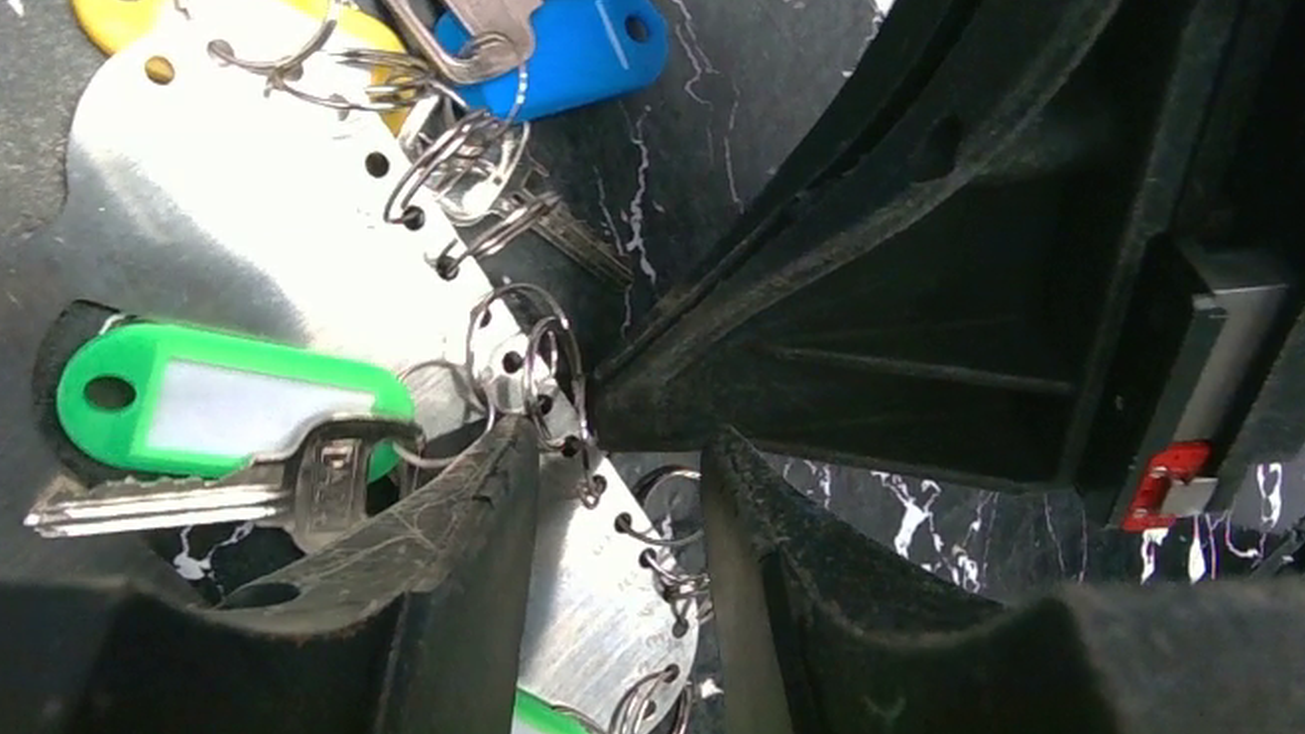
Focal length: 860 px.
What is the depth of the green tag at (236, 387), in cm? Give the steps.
Actual span ≈ 2.0 cm
Edge pixels: (228, 471), (241, 338)
Span in pixels = sqrt((241 - 228)^2 + (471 - 338)^2) = 134 px
Distance from the camera = focal length * actual span / span in pixels = 860 * 2.0 / 134 = 12.8 cm
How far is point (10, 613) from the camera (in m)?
0.03
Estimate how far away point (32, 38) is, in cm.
11.2
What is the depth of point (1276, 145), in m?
0.10
